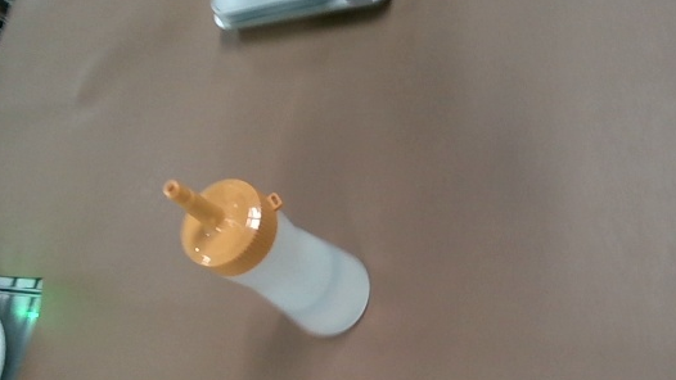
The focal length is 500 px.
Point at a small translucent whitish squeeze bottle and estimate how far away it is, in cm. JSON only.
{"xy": [238, 234], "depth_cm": 26.8}
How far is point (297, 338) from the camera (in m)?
0.416
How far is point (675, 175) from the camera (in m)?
0.343
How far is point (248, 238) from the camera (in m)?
0.265
